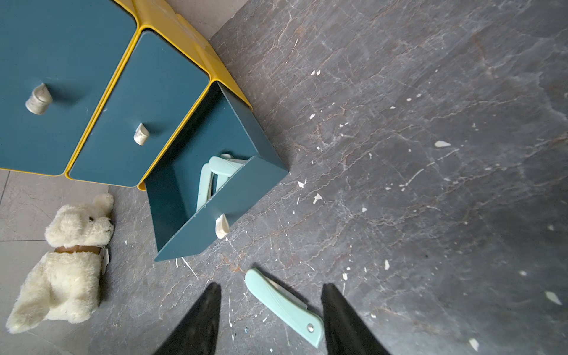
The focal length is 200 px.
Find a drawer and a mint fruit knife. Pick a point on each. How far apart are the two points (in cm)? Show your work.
Drawer: at (160, 85), depth ≈ 20.3 cm
Mint fruit knife: at (290, 309), depth ≈ 19.9 cm
Offset across the image ≈ 24.9 cm
Depth offset = 20.3 - 19.9 = 0.4 cm
Straight-line distance = √(offset across the image² + depth offset²) = √(24.9² + 0.4²) = 24.9 cm
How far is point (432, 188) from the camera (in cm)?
16.1
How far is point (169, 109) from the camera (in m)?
0.225
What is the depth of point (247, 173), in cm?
19.7
